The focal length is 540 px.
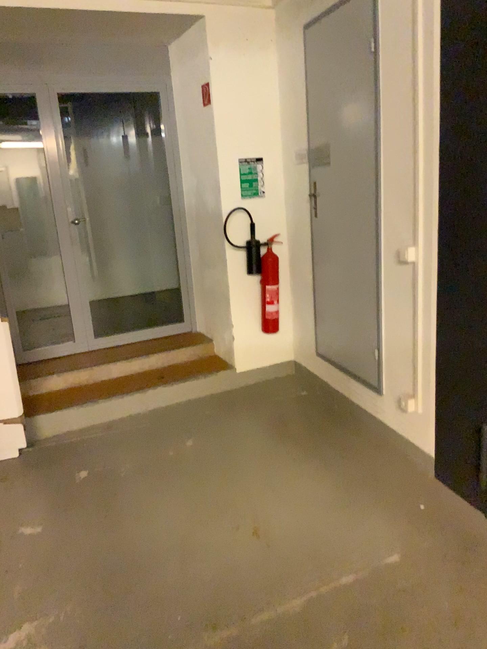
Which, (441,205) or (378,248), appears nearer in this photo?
(441,205)

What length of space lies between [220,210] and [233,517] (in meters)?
2.16

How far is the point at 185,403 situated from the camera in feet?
13.1

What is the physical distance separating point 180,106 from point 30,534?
324 centimetres

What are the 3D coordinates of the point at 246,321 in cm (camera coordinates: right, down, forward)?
(3, 3, 412)

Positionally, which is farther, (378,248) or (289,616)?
(378,248)

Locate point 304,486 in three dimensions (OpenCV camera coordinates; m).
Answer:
(0.32, 0.88, 2.83)

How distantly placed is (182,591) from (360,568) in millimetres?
724

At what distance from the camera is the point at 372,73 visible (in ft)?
8.95

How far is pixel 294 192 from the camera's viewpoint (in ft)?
12.9

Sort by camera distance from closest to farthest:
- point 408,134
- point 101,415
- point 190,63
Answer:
point 408,134 < point 101,415 < point 190,63

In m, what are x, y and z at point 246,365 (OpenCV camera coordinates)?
(0.03, 0.37, 4.22)

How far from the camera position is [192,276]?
179 inches

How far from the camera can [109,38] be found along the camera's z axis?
148 inches

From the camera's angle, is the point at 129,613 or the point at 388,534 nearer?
the point at 129,613

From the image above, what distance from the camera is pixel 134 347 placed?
4.47 m

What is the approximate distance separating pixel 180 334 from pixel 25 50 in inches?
94.9

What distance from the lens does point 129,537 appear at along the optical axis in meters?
2.51

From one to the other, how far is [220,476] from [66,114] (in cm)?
287

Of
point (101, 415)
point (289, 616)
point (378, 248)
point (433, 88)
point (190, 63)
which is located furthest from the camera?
point (190, 63)

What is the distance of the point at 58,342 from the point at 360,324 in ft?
8.58

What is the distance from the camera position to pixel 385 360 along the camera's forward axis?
301 cm

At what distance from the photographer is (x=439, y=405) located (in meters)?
2.67
